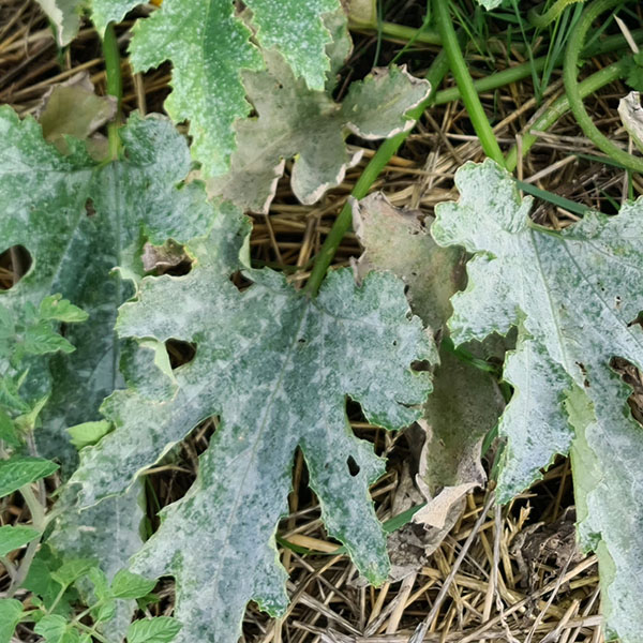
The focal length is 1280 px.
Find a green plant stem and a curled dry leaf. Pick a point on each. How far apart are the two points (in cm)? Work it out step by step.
Green plant stem: at (369, 180), depth ≈ 84.7 cm
Curled dry leaf: at (452, 376), depth ≈ 81.5 cm
Difference in the image plane ≈ 14.0 cm
Depth difference = 84.7 − 81.5 = 3.2 cm
Straight-line distance = √(difference in the image plane² + depth difference²) = √(14.0² + 3.2²) = 14.4 cm
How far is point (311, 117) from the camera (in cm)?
82.7
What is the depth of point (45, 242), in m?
0.80
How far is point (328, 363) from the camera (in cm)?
79.5
